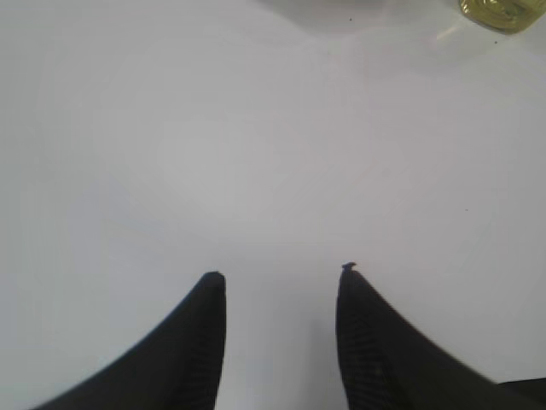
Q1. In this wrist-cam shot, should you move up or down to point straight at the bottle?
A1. Shift up, then it points at the bottle.

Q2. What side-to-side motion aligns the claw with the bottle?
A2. It's 17.4 cm right.

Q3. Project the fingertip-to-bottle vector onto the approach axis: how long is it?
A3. 24.7 cm or so.

